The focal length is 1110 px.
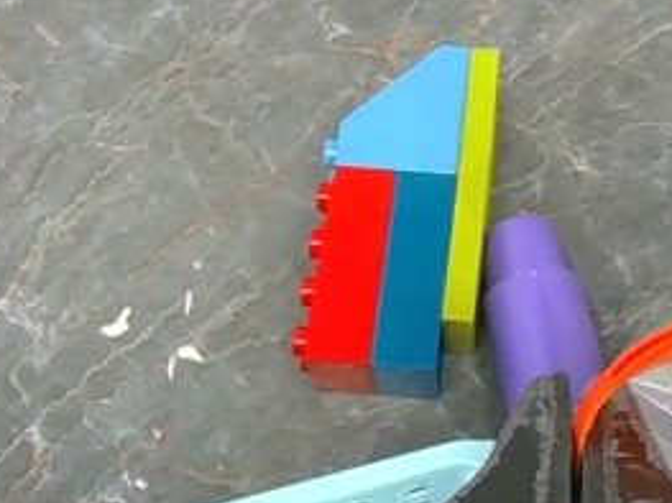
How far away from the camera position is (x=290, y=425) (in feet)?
1.157

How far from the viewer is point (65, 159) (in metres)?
0.399

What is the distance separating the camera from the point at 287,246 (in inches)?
14.85

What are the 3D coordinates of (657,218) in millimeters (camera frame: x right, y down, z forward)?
(109, -12, 366)

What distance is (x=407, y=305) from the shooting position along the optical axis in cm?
34.3

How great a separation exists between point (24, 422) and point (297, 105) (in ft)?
0.442

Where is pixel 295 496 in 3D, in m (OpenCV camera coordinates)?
(-0.008, 0.056, 0.260)

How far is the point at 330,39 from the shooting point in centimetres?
40.8

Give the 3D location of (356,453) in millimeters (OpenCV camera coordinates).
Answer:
(7, 62, 347)

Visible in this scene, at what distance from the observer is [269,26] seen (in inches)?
16.25

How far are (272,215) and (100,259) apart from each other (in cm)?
5.5

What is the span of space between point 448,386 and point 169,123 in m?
0.134

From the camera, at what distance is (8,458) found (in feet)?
1.180

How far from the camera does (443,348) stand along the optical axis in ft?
1.155

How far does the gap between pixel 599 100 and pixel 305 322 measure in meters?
0.129

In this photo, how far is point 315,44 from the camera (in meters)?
0.408
